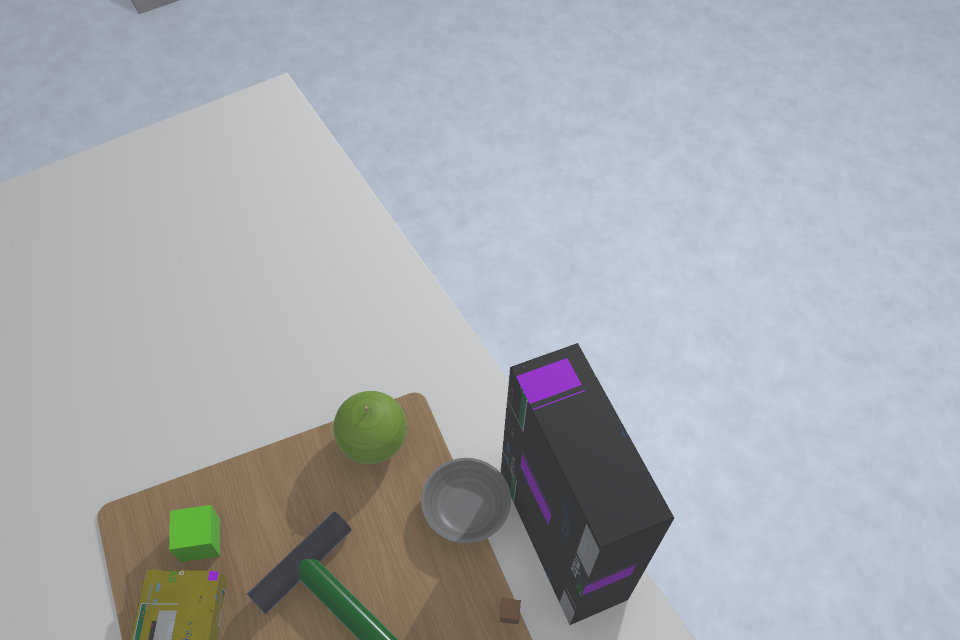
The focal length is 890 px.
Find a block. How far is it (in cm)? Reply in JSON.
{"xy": [194, 533], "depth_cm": 84.7}
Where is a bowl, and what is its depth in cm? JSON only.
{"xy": [466, 500], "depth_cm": 90.6}
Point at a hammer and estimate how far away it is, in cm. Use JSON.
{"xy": [319, 581], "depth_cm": 83.8}
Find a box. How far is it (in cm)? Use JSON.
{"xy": [579, 483], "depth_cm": 68.5}
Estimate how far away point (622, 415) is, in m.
1.957
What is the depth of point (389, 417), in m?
0.889
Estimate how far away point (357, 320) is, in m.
1.029
